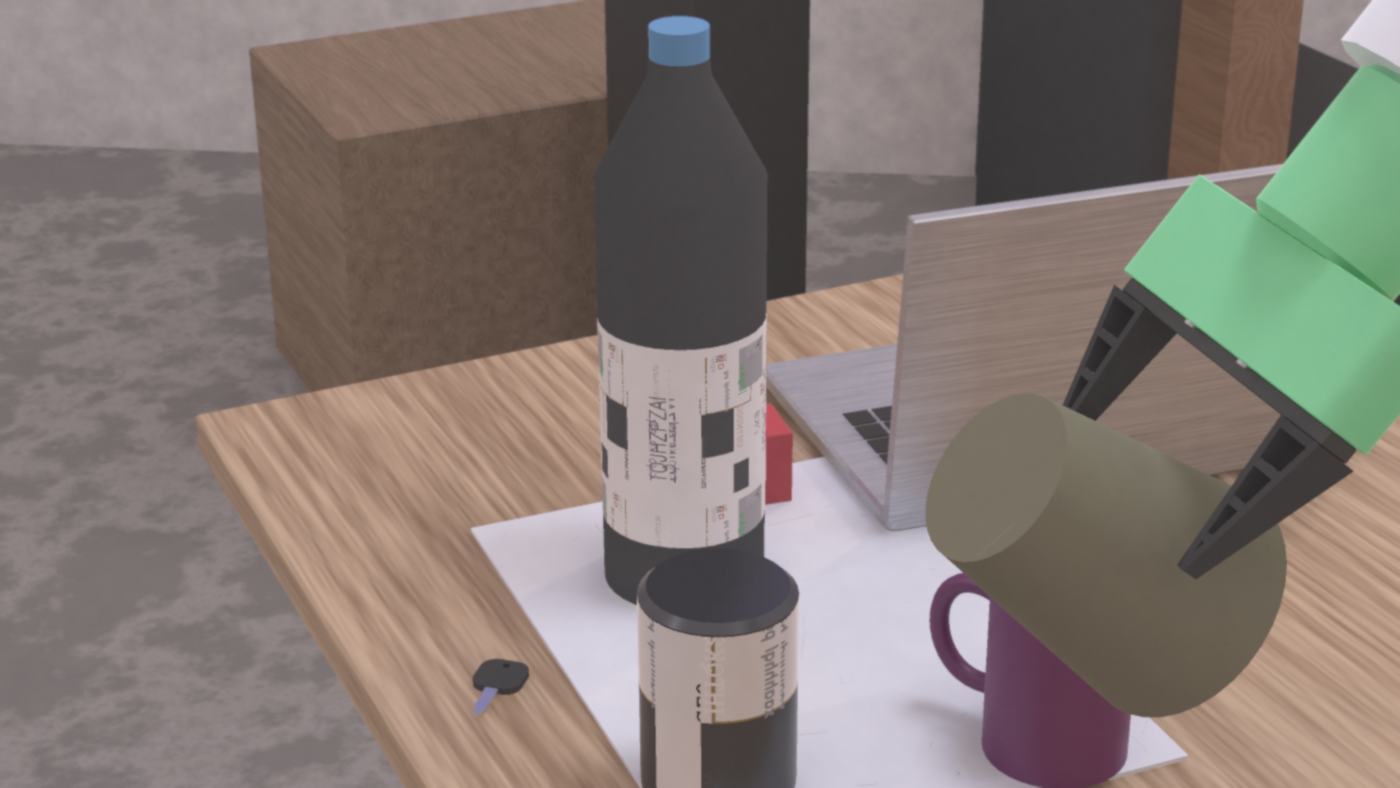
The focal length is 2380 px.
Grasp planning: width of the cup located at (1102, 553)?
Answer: 3.0 in
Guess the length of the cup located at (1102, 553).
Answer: 4.9 in
